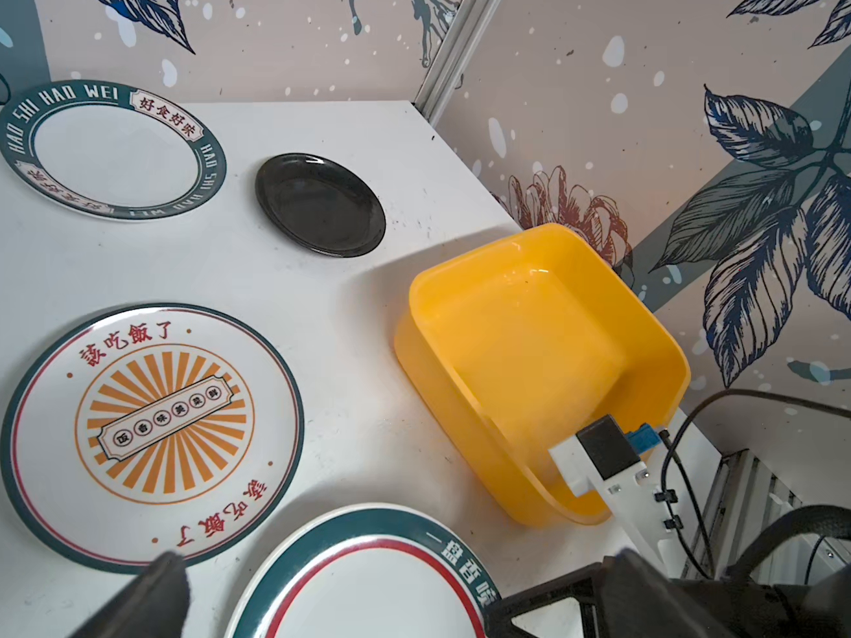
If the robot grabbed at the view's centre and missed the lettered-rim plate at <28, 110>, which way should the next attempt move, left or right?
left

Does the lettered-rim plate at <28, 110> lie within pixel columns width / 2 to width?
no

